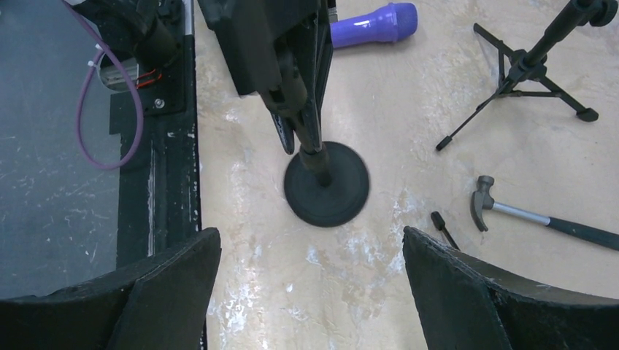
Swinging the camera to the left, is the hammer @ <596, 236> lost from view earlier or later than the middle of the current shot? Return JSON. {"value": "earlier"}
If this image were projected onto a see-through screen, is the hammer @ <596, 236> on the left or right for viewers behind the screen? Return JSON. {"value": "left"}
